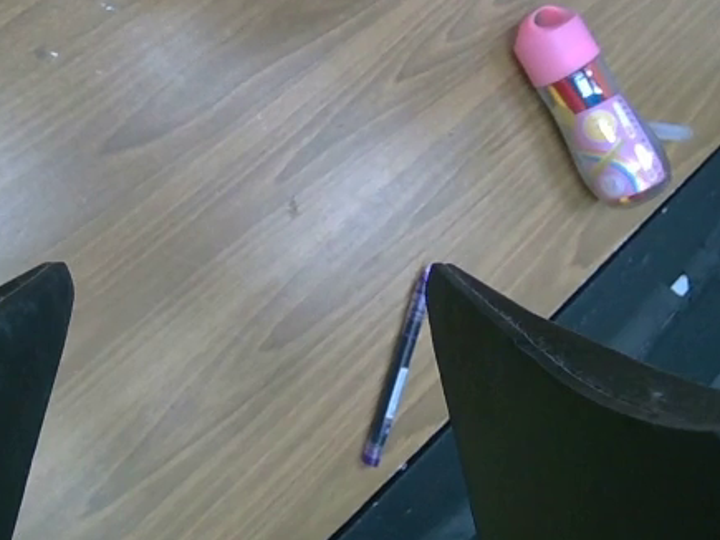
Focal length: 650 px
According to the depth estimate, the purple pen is 0.380m from the camera.
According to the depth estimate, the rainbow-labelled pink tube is 0.393m from the camera.
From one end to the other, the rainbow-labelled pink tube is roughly 0.133m.
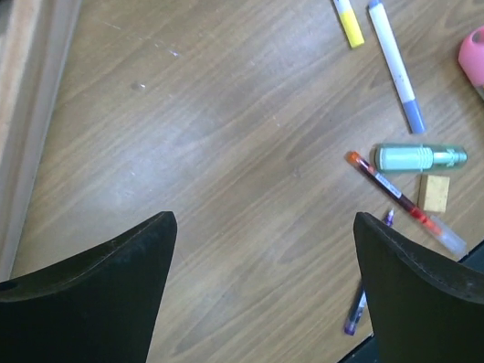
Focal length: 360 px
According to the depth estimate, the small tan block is 0.320m from the camera.
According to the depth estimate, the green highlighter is 0.311m from the camera.
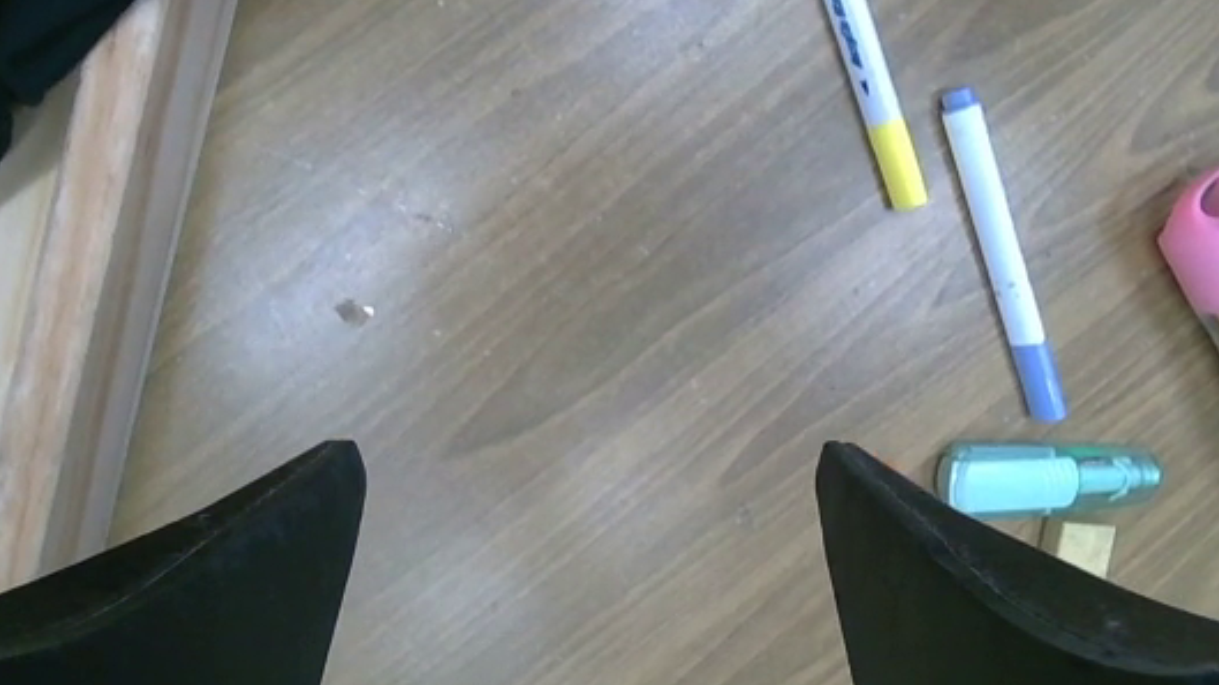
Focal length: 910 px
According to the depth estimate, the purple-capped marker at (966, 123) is 0.302m from the camera.
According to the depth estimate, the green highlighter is 0.318m from the camera.
